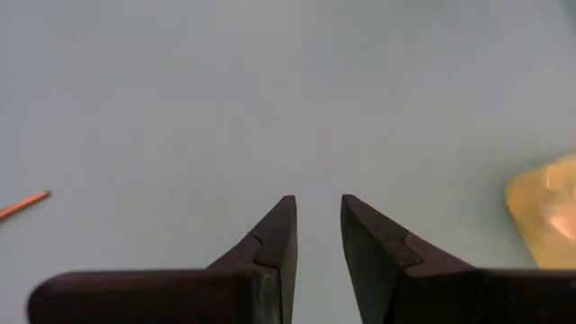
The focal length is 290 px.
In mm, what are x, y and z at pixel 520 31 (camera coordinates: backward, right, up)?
(-275, 222, 123)

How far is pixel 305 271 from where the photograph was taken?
0.21 m

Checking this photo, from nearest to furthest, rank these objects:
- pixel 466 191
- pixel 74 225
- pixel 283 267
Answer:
pixel 283 267 < pixel 74 225 < pixel 466 191

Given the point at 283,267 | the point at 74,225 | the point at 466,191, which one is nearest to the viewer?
the point at 283,267

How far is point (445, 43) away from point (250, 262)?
0.940 ft

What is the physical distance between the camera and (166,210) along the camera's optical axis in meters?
0.21

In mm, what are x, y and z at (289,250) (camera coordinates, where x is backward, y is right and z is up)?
(-79, 1, -24)

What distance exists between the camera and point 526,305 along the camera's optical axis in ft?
0.12

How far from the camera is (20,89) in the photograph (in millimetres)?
227

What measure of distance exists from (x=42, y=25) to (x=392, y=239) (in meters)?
0.31

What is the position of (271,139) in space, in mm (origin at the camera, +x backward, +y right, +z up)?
(-233, -13, 17)

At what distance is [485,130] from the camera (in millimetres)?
249

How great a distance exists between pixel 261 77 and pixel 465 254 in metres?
0.21

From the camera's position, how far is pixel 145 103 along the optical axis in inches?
9.13

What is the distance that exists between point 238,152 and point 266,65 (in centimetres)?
8.0

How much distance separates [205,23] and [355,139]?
0.534 feet

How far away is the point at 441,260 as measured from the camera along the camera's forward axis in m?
0.06

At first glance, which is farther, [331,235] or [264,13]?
[264,13]

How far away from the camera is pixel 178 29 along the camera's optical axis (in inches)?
9.82

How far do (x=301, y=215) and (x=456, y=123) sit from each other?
0.16m

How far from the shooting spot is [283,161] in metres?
0.23

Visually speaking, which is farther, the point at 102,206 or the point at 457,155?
the point at 457,155

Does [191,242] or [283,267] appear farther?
[191,242]
